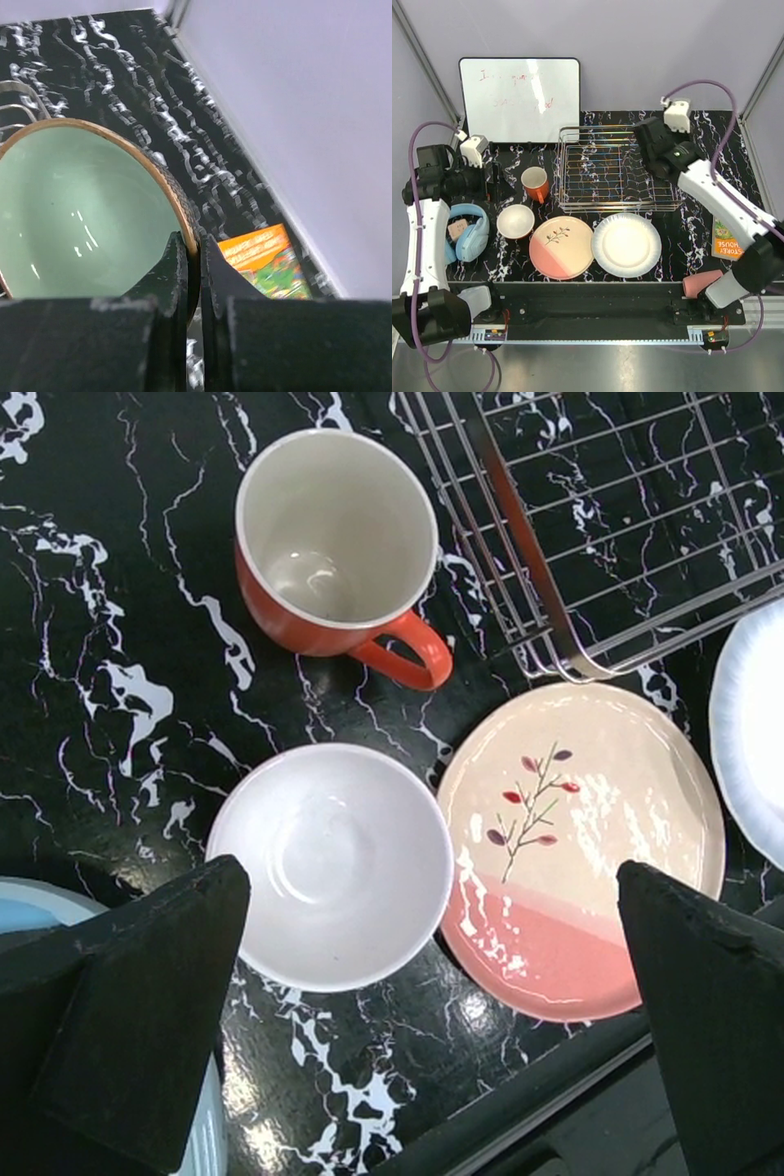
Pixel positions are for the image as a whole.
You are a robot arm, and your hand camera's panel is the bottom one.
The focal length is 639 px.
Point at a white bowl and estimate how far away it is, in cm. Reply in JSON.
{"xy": [337, 866], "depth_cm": 34.2}
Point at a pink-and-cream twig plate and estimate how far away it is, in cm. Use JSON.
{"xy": [582, 848], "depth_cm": 40.0}
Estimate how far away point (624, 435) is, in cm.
42.5
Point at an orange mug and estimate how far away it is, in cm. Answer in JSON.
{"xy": [337, 540], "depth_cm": 32.6}
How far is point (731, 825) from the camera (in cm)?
44.9
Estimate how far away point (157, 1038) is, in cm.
10.0
